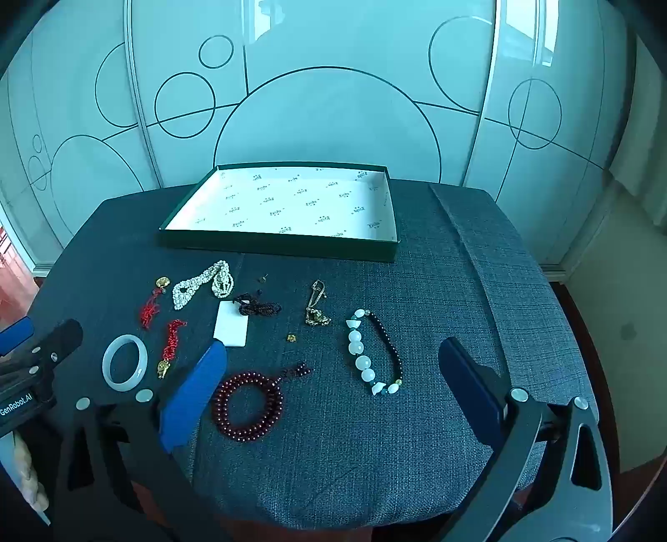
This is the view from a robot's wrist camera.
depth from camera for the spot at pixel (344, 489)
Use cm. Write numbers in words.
Fifteen centimetres.

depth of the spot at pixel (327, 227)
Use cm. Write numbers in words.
Thirty-six centimetres.

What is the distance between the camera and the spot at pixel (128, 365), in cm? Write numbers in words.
Twenty centimetres.

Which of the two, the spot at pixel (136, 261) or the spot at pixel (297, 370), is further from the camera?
The spot at pixel (136, 261).

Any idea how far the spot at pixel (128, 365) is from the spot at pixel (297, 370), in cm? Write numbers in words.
Nineteen centimetres.

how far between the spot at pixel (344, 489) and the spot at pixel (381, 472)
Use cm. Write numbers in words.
Three centimetres.

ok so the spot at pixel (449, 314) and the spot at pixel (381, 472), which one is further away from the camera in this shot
The spot at pixel (449, 314).

